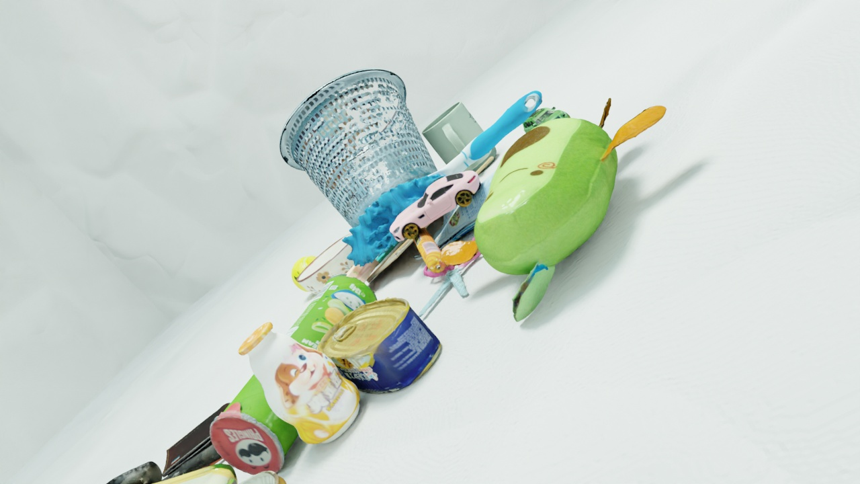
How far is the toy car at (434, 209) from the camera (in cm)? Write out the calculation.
Edges: (389, 231), (478, 176)
Physical size ≈ 12.1 cm
Size in the image = √((478 - 389)² + (231 - 176)²) = 105 px
Focal length ≈ 620 px
Depth = focal length × physical size / size in the image = 620 × 12.1 / 105 = 71.4 cm
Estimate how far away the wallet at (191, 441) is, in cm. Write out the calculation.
Edges: (228, 403), (164, 479)
Physical size ≈ 12.0 cm
Size in the image = √((228 - 164)² + (479 - 403)²) = 99 px
Depth = focal length × physical size / size in the image = 620 × 12.0 / 99 = 75.2 cm
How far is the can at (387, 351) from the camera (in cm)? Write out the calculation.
Edges: (346, 378), (419, 317)
Physical size ≈ 8.6 cm
Size in the image = √((419 - 346)² + (378 - 317)²) = 95 px
Depth = focal length × physical size / size in the image = 620 × 8.6 / 95 = 56.1 cm
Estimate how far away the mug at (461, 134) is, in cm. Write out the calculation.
Edges: (437, 117), (479, 169)
Physical size ≈ 10.7 cm
Size in the image = √((479 - 437)² + (169 - 117)²) = 67 px
Depth = focal length × physical size / size in the image = 620 × 10.7 / 67 = 99.0 cm
